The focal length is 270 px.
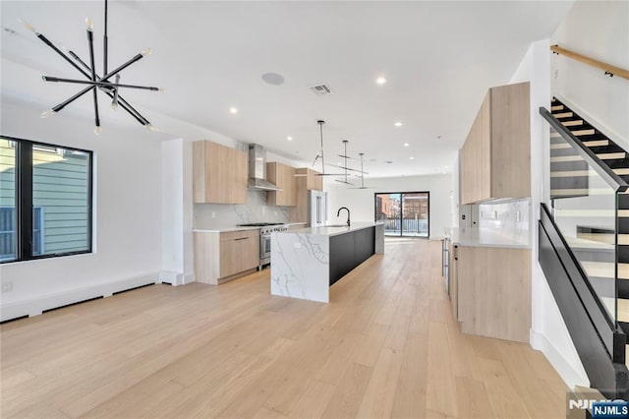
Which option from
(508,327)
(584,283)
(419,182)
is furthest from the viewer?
(419,182)

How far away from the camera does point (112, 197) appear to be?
4.15m

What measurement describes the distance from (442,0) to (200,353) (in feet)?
11.3

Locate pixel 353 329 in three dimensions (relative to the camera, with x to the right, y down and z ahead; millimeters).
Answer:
(409, 1258, 2797)

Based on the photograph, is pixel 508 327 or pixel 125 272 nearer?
pixel 508 327

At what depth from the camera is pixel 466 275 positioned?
2.69 meters

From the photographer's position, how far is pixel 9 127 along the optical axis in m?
3.15

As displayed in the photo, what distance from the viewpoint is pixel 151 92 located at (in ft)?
11.7

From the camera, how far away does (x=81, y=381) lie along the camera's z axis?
77.9 inches

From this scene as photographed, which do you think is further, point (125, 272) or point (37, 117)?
point (125, 272)

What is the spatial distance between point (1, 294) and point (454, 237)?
5.39 m

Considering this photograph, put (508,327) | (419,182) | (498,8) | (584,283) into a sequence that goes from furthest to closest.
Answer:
(419,182)
(508,327)
(498,8)
(584,283)

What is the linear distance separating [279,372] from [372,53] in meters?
2.98

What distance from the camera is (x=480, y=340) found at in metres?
2.54

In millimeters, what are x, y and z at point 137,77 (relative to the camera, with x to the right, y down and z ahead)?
(-2066, -1539, 3092)

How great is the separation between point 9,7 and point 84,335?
2924mm

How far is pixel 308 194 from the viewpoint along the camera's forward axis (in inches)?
307

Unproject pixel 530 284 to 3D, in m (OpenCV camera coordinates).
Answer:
(1.99, 0.69, 2.44)

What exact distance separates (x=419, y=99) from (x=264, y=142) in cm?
349

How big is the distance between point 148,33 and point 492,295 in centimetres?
401

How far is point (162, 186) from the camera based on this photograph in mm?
4895

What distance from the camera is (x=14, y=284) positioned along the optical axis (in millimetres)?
3148

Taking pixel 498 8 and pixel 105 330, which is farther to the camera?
pixel 105 330
